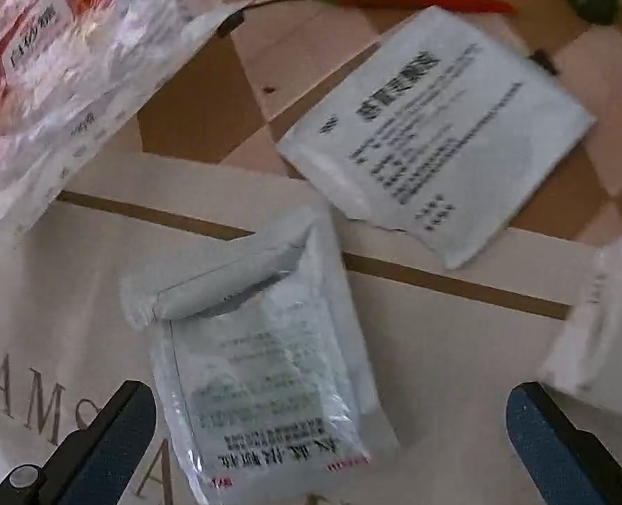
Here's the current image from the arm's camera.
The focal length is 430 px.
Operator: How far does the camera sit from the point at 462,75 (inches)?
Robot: 5.0 inches
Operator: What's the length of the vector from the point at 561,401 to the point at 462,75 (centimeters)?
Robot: 10.8 centimeters
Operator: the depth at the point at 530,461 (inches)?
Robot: 3.4 inches
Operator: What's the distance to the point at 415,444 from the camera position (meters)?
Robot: 0.111 meters
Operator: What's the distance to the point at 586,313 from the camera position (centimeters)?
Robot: 9.9 centimeters
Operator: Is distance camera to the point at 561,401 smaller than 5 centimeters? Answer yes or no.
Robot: no
